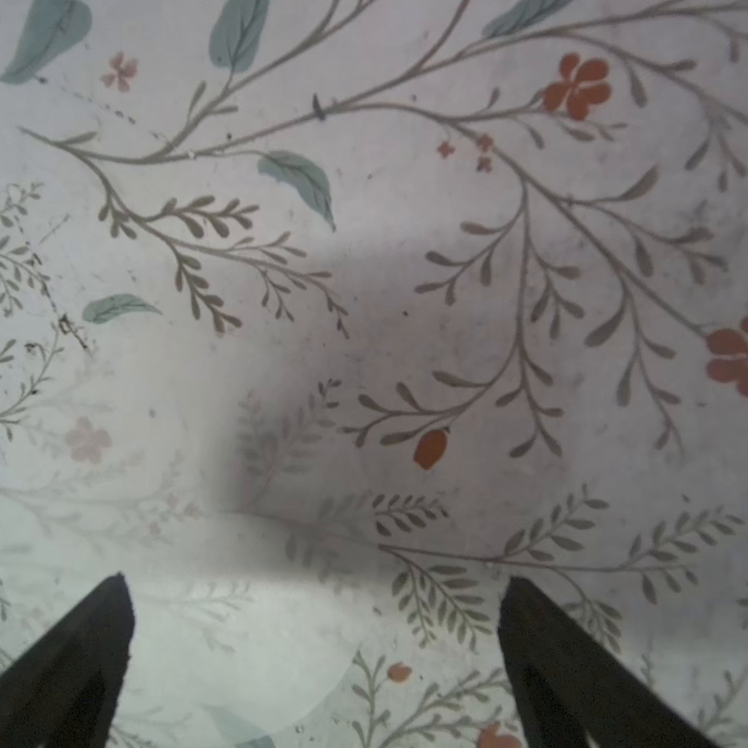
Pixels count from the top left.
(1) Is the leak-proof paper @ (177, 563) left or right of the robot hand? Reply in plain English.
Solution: The lateral correction needed for the leak-proof paper @ (177, 563) is to the left.
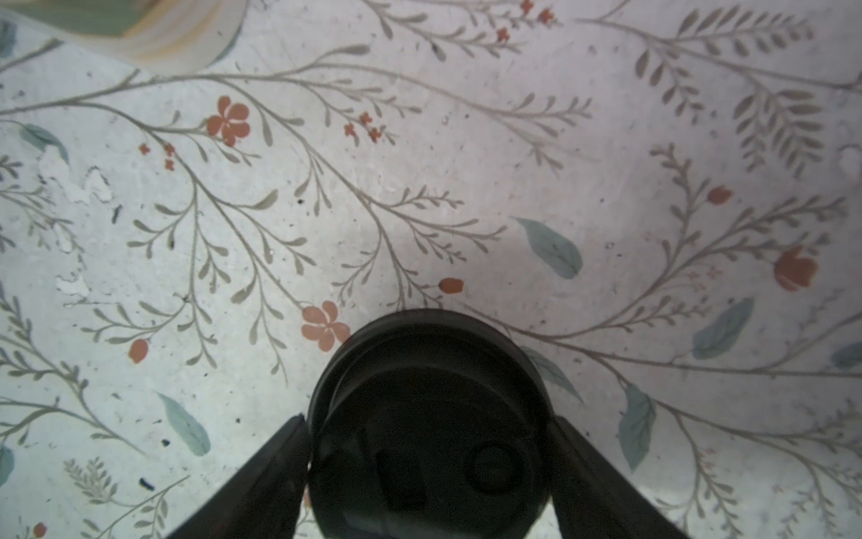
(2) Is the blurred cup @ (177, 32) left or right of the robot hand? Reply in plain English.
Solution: The lateral correction needed for the blurred cup @ (177, 32) is to the left.
